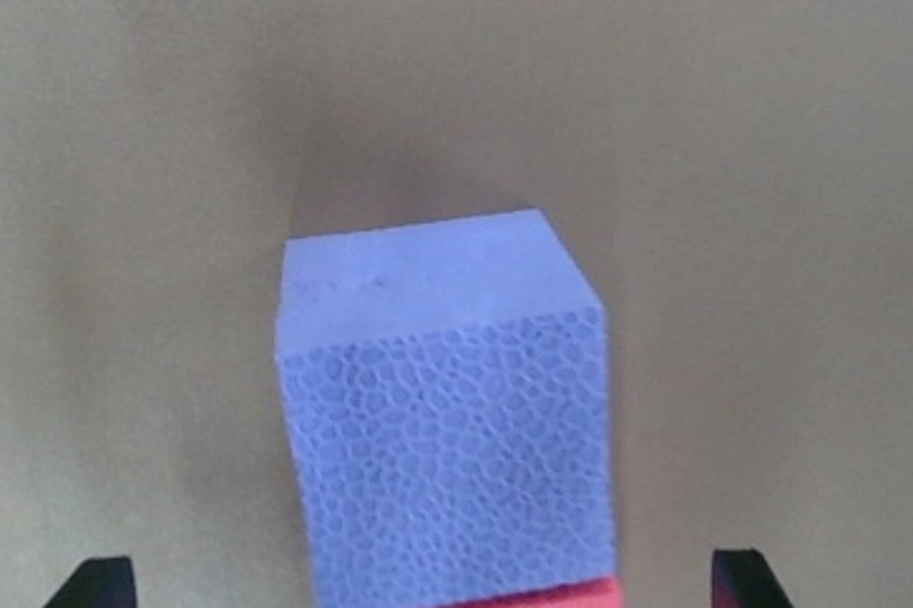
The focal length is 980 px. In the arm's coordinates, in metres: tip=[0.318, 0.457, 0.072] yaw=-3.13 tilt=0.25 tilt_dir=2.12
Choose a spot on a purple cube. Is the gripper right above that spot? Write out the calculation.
Purple cube: at (448, 413)
Where the gripper would land: (420, 531)
Gap right in the picture ≈ 0.005 m
Gap up in the picture ≈ 0.023 m
Picture right, in the arm's axes = (cos(yaw), sin(yaw)) = (cos(-3.13), sin(-3.13)) = (-1.000, -0.012)
Picture up, in the arm's axes = (-sin(yaw), cos(yaw)) = (0.012, -1.000)
Move = gap right × picture right + gap up × picture up = 0.005 × (-1.000, -0.012) + 0.023 × (0.012, -1.000) = (-0.005, -0.023) m
Goal = tip + move = (0.318, 0.457) + (-0.005, -0.023) = (0.313, 0.434) m
Distance to move = √((-0.005)² + (-0.023)²) = 0.024 m
Lined up (within 0.02 m)? 0.024 ≥ 0.02, so no
